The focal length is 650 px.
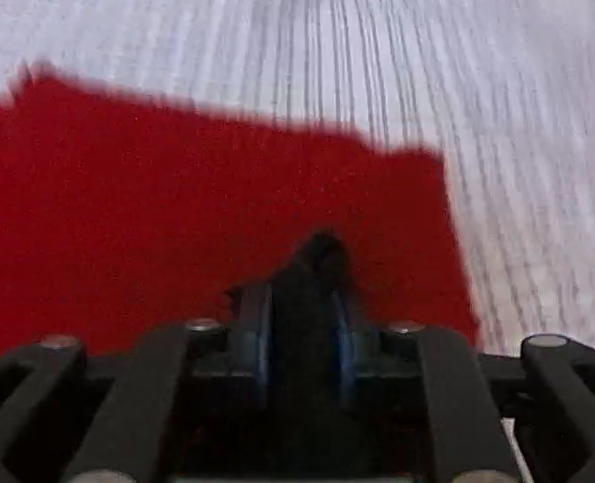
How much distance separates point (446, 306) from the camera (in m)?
0.155

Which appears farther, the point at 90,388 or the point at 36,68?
the point at 36,68

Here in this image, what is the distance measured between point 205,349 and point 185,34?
20.0cm

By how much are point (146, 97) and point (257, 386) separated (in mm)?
160

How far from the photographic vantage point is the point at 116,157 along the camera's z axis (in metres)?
0.204

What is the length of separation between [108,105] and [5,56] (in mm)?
79

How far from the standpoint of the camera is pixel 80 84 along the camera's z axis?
0.772 feet

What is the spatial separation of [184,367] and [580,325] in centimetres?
11.2

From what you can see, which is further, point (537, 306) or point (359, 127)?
point (359, 127)

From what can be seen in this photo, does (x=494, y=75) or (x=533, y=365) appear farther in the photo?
(x=494, y=75)

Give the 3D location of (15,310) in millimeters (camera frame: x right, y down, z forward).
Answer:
(-70, 19, 152)

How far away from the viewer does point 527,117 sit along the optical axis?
22.0cm

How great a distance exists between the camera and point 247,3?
287mm

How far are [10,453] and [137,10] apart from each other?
265 mm

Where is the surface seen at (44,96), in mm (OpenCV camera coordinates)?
(-96, -53, 230)

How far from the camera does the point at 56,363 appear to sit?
8.6cm

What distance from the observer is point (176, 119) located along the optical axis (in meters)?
0.217

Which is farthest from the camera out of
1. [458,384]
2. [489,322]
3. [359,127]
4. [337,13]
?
[337,13]

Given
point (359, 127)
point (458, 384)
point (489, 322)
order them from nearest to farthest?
1. point (458, 384)
2. point (489, 322)
3. point (359, 127)

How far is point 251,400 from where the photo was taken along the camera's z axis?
0.095 metres

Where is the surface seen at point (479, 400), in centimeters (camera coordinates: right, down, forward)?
(2.3, 2.1, 7.9)

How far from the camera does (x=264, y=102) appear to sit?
0.227 m

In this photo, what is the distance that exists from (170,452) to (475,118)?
0.596 feet
